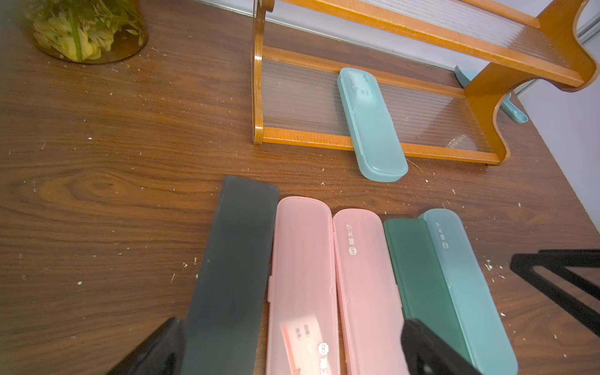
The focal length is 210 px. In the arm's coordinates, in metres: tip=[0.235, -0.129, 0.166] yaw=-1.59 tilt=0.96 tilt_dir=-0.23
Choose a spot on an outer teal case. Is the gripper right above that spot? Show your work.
Outer teal case: at (378, 149)
Where the gripper would land: (262, 317)
Offset right in the picture: about 0.157 m
Offset up in the picture: about 0.212 m
Picture right, in the arm's axes = (cos(yaw), sin(yaw)) = (cos(-1.59), sin(-1.59)) = (-0.019, -1.000)
Picture up, in the arm's axes = (-sin(yaw), cos(yaw)) = (1.000, -0.019)
Move = offset right * picture right + offset up * picture up = 0.157 * (-0.019, -1.000) + 0.212 * (1.000, -0.019) = (0.209, -0.161) m
New position = tip + move = (0.235, -0.129) + (0.209, -0.161) = (0.444, -0.290) m
Length of the move = sqrt(0.209^2 + (-0.161)^2) = 0.264 m
Lined up (within 0.02 m)? 0.264 >= 0.02, so no
